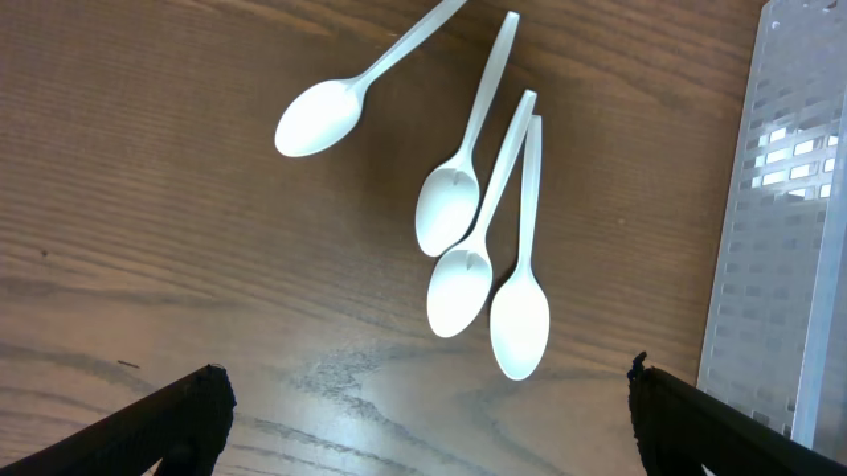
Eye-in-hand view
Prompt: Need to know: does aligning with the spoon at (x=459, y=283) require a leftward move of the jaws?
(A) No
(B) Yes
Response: (A)

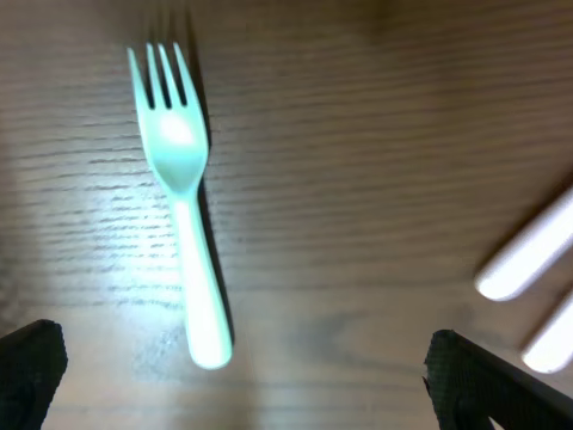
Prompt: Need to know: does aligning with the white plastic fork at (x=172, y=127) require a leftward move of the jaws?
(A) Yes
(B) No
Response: (A)

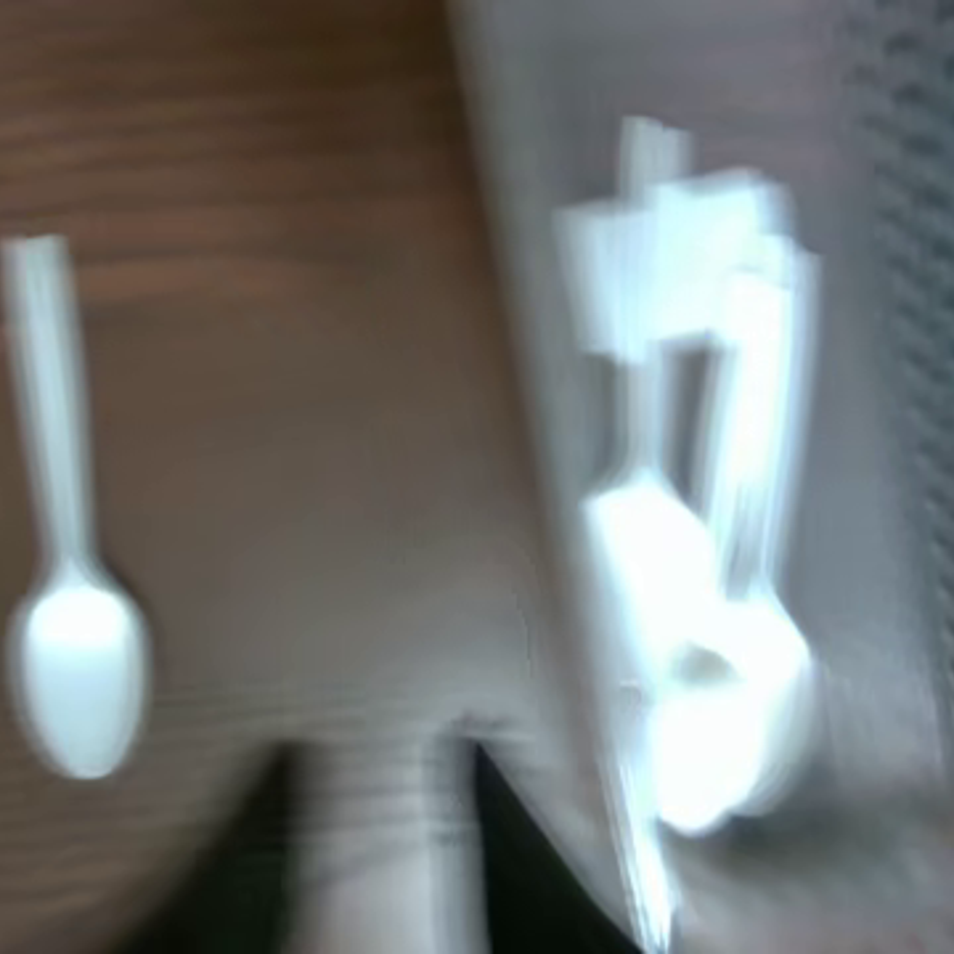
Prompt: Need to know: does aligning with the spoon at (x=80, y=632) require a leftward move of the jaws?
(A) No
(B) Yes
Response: (B)

